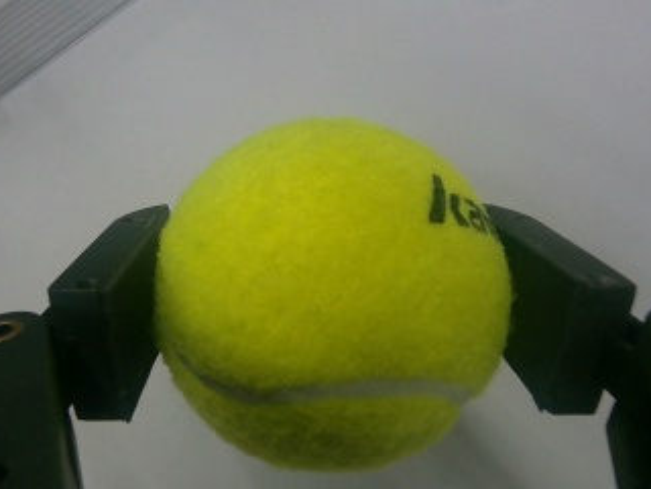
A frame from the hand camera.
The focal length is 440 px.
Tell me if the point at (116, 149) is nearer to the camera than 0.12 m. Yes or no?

No.

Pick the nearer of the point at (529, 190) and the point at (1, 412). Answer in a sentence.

The point at (1, 412) is nearer the lens.

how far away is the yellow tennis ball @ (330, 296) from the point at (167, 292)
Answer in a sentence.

I get 0.029 m.

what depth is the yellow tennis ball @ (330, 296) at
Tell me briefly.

Depth: 0.063 m.

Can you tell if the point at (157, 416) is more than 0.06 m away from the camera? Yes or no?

Yes.

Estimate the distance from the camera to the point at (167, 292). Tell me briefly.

Approximately 0.072 m.

